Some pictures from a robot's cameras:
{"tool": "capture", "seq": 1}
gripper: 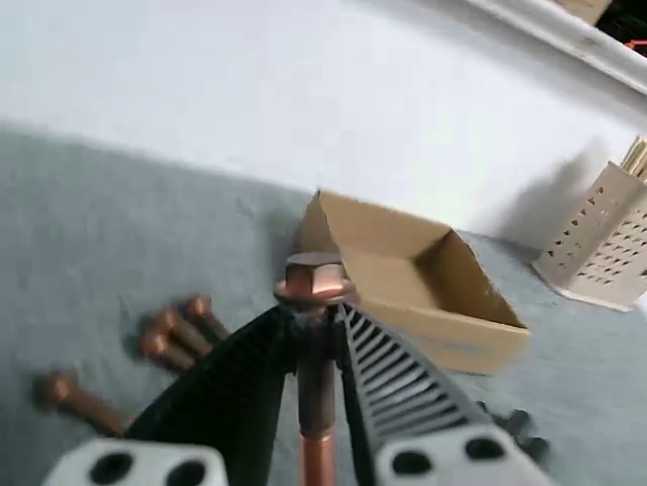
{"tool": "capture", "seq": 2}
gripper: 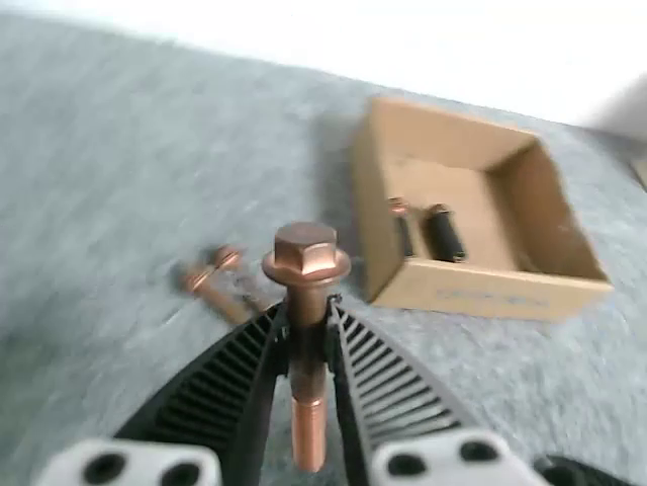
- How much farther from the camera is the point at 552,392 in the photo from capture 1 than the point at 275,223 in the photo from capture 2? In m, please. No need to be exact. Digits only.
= 0.13
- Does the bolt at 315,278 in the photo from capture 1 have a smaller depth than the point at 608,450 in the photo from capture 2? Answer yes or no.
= Yes
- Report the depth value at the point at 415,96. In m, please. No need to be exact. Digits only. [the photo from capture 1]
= 0.51
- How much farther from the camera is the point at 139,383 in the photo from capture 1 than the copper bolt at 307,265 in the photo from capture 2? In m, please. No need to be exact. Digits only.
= 0.14
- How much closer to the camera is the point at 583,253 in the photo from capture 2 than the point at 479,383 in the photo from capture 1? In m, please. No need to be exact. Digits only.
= 0.06
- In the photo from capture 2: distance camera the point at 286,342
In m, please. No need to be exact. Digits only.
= 0.12
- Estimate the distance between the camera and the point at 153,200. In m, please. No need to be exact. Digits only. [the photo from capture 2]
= 0.29
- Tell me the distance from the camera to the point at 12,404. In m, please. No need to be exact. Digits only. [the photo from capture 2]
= 0.20
